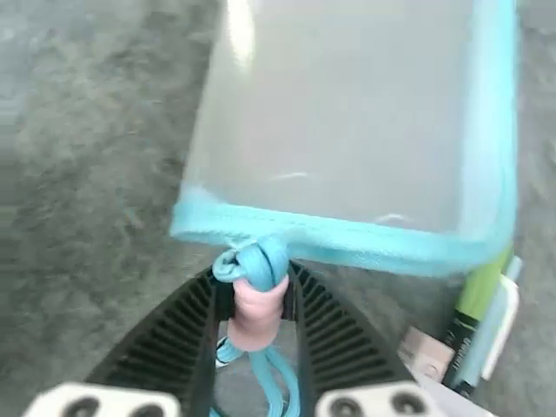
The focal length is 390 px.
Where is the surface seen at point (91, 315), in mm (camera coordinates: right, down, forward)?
(-86, 47, 174)

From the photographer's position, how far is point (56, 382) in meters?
0.172

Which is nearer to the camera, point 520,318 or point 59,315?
point 59,315

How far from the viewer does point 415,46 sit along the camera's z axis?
0.193 m

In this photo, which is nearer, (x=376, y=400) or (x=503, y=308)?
(x=376, y=400)

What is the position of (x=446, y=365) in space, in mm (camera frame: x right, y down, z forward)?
(71, 69, 175)

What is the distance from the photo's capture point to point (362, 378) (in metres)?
0.084

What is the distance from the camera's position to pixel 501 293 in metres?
0.185

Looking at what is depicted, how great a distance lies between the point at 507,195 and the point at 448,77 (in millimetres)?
64

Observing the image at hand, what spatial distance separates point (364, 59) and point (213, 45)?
0.238 ft

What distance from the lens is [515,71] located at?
0.655 ft

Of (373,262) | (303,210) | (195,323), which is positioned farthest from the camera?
(303,210)

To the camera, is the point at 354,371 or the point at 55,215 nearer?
the point at 354,371

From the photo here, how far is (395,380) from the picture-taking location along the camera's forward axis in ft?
0.270

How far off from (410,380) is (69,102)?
0.177m

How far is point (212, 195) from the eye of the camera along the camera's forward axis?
0.181 meters

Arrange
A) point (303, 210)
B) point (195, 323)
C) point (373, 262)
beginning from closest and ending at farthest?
point (195, 323)
point (373, 262)
point (303, 210)

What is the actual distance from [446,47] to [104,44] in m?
0.163

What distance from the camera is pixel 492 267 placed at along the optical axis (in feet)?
0.608

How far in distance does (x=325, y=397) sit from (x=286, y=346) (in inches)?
3.98

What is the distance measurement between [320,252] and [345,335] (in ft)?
0.172

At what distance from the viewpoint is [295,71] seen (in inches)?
7.37

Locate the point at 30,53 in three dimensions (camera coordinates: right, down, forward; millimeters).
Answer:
(-115, -70, 176)
